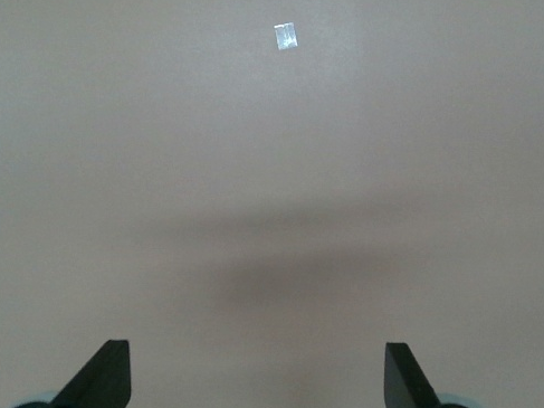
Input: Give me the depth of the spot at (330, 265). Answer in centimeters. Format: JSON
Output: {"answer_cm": 60.2}
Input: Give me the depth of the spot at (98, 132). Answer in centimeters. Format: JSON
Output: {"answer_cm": 57.7}
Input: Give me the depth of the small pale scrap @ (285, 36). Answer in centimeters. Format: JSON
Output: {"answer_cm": 53.6}
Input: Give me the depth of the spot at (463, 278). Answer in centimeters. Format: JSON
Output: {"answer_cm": 59.5}
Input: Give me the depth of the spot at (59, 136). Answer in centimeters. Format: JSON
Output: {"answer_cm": 58.1}
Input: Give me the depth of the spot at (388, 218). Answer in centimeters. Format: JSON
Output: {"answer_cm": 58.4}
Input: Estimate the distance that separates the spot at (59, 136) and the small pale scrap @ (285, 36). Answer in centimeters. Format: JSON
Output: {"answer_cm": 32.7}
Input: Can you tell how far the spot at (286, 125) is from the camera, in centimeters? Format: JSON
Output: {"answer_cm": 56.5}
